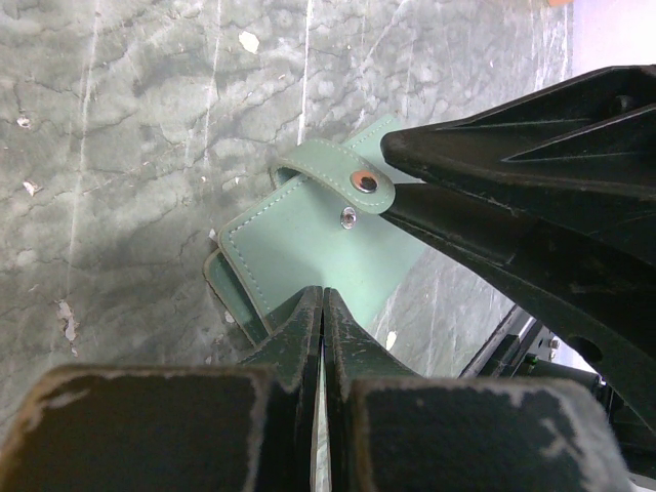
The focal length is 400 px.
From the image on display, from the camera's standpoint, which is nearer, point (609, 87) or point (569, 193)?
point (569, 193)

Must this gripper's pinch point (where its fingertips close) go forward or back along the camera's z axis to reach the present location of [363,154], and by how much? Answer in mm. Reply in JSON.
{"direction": "forward", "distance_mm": 25}

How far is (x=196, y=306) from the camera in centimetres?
13.2

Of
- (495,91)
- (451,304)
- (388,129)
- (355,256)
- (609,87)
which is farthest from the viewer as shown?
(495,91)

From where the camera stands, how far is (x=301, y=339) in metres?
0.09

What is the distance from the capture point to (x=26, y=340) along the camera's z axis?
9.8cm

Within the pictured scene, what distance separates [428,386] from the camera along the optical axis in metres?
0.03

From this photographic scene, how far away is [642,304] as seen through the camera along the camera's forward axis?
0.10m

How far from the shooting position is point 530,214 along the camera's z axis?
0.345ft

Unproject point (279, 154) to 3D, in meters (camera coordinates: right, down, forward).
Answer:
(-0.018, -0.036, 0.152)

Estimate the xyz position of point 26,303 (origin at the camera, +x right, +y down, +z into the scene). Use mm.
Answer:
(-74, 14, 97)

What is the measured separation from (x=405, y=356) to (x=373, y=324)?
0.04 metres

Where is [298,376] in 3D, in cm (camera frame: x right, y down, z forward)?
(-0.5, 2.3, 7.1)

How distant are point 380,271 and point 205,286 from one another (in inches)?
3.18

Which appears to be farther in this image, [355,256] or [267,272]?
[355,256]

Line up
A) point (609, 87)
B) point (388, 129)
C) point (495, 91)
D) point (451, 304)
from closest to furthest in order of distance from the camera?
point (609, 87) < point (388, 129) < point (451, 304) < point (495, 91)

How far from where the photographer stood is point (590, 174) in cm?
10.8

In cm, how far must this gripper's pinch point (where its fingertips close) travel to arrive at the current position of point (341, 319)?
4.1

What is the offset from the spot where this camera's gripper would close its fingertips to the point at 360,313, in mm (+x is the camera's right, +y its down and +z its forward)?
(13, 9, 25)

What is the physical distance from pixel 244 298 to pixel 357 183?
57mm

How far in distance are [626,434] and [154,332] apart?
1.155 feet

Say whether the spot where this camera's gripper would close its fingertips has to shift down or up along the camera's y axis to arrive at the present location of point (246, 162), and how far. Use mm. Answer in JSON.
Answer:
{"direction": "up", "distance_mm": 49}

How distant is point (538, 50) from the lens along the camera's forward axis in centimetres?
37.2

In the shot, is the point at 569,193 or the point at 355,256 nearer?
the point at 569,193

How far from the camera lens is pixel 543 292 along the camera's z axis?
0.11 metres

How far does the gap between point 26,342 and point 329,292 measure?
8.5cm

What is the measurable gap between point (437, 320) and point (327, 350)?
0.605ft
